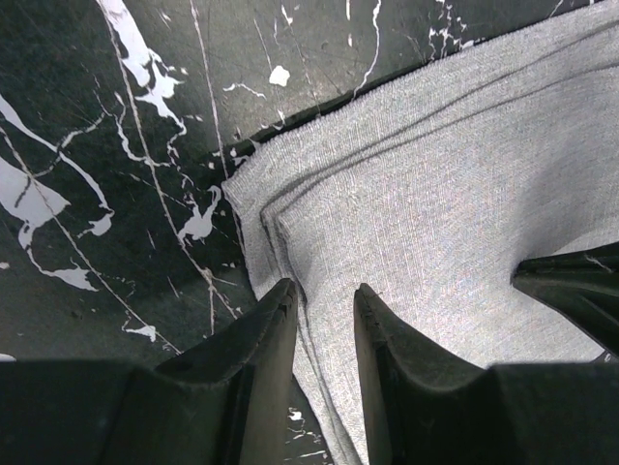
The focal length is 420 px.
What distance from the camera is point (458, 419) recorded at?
4.0 cm

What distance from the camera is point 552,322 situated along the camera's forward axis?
0.938ft

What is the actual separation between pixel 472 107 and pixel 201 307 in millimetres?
135

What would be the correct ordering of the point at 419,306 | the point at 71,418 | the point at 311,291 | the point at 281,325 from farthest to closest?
1. the point at 419,306
2. the point at 311,291
3. the point at 281,325
4. the point at 71,418

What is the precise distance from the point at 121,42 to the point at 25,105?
29 mm

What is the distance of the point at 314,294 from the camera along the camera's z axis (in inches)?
7.07

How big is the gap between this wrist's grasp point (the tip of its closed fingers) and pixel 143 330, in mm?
68

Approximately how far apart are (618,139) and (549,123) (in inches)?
2.22

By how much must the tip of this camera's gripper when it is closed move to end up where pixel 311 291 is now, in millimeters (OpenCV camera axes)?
(-4, 6, 28)

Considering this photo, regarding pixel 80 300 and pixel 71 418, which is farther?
pixel 80 300

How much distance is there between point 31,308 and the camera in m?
0.134

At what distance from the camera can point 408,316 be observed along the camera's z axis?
0.213m

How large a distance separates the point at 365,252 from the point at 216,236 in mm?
66

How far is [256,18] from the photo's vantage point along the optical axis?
4.76 inches

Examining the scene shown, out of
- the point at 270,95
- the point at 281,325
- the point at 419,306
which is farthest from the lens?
the point at 419,306

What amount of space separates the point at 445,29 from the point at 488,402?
14.8cm

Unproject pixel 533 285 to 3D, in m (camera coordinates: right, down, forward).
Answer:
(0.126, 0.030, 0.227)

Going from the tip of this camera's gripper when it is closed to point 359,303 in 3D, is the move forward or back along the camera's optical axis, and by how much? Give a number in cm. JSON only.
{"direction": "back", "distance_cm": 2.8}

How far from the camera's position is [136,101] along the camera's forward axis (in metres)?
0.118

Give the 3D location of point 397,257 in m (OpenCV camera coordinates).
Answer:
(0.041, 0.011, 0.191)

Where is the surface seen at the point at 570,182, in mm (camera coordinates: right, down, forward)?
(143, -27, 221)

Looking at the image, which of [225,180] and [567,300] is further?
[567,300]

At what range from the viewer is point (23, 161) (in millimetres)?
114

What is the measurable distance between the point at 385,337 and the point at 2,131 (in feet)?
0.354

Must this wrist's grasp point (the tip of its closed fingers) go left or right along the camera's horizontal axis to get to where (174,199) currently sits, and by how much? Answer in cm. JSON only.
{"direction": "left", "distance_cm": 4.8}

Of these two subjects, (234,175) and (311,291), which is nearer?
(234,175)

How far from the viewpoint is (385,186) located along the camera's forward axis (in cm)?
16.8
